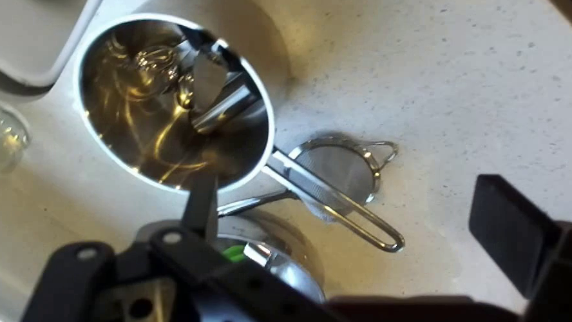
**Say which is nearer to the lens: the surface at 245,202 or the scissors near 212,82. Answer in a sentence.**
The surface at 245,202 and the scissors near 212,82 differ in depth, and the closer of them is the scissors near 212,82.

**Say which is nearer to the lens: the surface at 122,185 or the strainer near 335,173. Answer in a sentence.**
The surface at 122,185 and the strainer near 335,173 differ in depth, and the closer of them is the strainer near 335,173.

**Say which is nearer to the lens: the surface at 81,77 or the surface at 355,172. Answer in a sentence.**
The surface at 81,77 and the surface at 355,172 differ in depth, and the closer of them is the surface at 81,77.

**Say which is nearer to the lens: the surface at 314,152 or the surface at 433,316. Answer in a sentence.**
The surface at 314,152 and the surface at 433,316 differ in depth, and the closer of them is the surface at 433,316.

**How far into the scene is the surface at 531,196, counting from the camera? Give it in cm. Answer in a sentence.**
The camera sees the surface at 531,196 at a depth of 47.0 centimeters.

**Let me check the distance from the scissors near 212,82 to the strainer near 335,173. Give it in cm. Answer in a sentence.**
distance from the scissors near 212,82 to the strainer near 335,173 is roughly 15.2 centimeters

